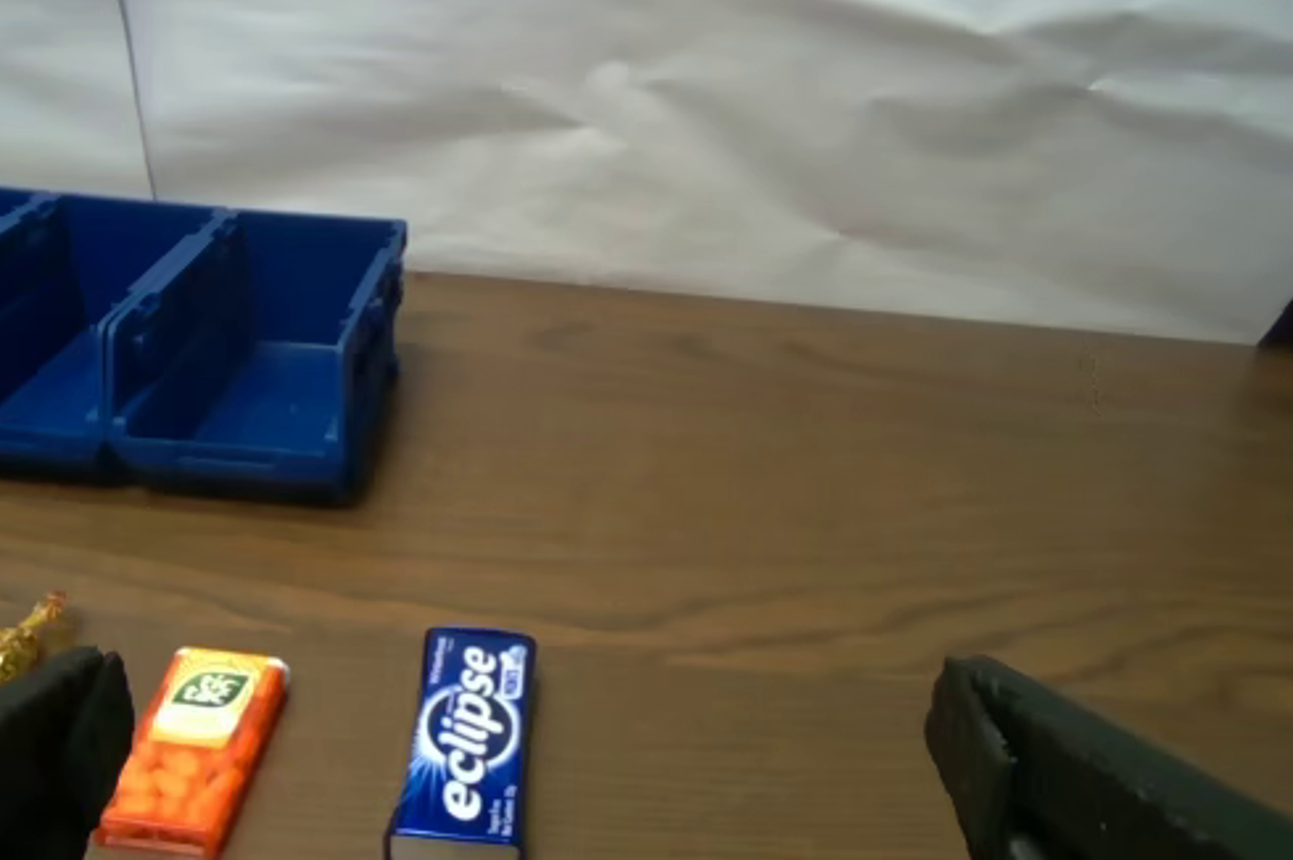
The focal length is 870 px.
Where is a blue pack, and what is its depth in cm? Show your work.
Location: (465, 742)
Endpoints: (412, 742), (526, 748)
Size in the image = sqrt((526 - 412)^2 + (748 - 742)^2) = 114 px
True size ≈ 3.4 cm
Distance = focal length * true size / size in the image = 870 * 3.4 / 114 = 25.9 cm
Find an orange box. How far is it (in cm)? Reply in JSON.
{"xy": [193, 718], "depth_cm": 26.4}
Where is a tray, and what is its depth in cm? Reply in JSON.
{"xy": [69, 320], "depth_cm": 48.1}
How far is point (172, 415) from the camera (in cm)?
39.3
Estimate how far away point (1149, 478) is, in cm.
46.2
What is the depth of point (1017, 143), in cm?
55.0
